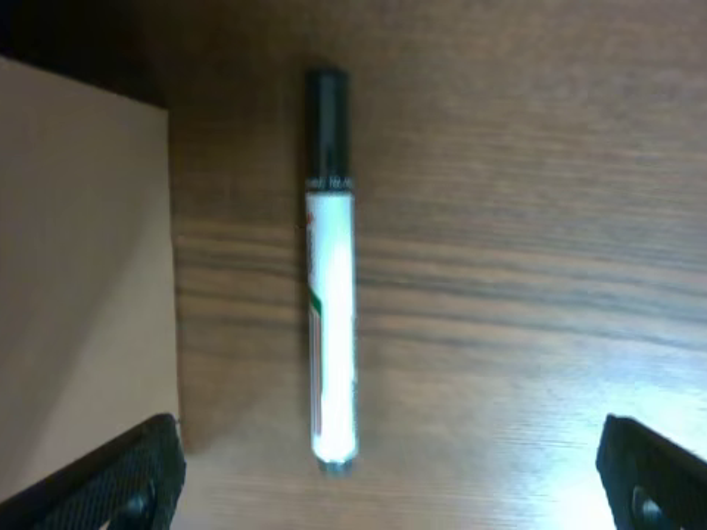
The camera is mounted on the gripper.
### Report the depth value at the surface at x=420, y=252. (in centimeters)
16.9 cm

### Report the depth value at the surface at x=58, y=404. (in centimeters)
12.3 cm

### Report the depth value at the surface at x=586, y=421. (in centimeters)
17.4 cm

